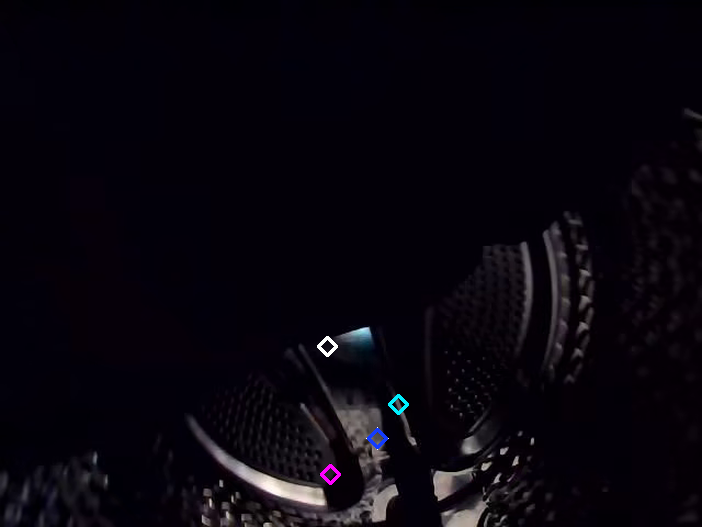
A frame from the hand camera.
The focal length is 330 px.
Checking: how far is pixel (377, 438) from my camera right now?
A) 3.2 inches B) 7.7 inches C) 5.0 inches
C

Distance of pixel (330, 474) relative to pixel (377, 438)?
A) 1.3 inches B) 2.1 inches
A

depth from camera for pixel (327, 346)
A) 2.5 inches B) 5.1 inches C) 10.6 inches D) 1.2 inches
B

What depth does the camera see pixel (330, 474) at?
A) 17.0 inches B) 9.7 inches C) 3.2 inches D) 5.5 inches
D

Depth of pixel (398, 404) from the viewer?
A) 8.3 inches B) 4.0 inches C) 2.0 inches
B

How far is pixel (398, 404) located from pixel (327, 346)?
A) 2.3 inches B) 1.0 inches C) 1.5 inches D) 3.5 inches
C

